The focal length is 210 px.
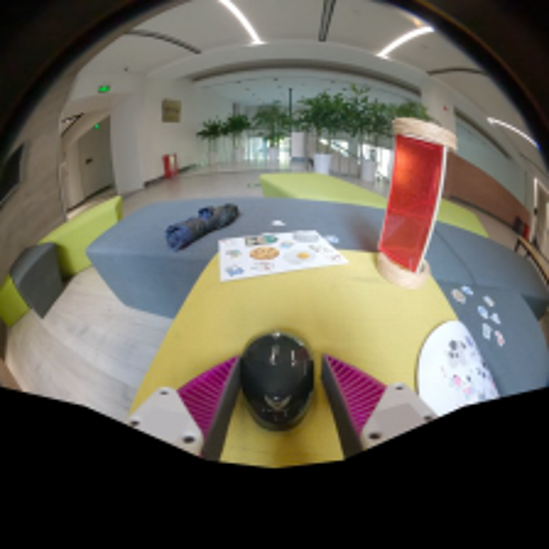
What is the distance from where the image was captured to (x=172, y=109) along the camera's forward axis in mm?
3806

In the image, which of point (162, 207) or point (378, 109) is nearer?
point (162, 207)

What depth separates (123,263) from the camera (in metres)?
0.575

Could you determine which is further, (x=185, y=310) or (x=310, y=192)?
(x=310, y=192)

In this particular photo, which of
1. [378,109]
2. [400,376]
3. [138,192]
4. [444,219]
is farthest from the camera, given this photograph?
[138,192]

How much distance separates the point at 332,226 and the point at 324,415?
0.526 m

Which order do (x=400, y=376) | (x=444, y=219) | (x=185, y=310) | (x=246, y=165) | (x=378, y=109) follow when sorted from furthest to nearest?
(x=246, y=165)
(x=378, y=109)
(x=444, y=219)
(x=185, y=310)
(x=400, y=376)

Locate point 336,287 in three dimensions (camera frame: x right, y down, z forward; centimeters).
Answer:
(9.1, 2.0, 30.4)

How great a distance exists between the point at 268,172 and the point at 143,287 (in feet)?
12.956

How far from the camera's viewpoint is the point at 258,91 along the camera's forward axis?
4810mm

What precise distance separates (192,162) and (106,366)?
247.13 inches

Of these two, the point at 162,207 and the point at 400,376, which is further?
the point at 162,207

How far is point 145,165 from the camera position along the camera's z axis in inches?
146.66

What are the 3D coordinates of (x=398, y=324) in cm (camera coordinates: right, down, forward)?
(16.0, 6.6, 24.0)

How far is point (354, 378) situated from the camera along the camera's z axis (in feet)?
0.367

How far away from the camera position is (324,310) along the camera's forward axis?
268 millimetres

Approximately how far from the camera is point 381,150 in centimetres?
380.4

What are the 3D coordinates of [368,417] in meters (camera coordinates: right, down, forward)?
(0.041, 0.064, 0.071)

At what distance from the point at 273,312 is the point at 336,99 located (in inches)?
163.39

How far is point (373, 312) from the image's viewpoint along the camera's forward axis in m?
0.261

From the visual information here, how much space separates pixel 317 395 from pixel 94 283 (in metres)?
1.473

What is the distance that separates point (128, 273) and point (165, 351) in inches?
21.94

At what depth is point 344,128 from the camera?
3081mm
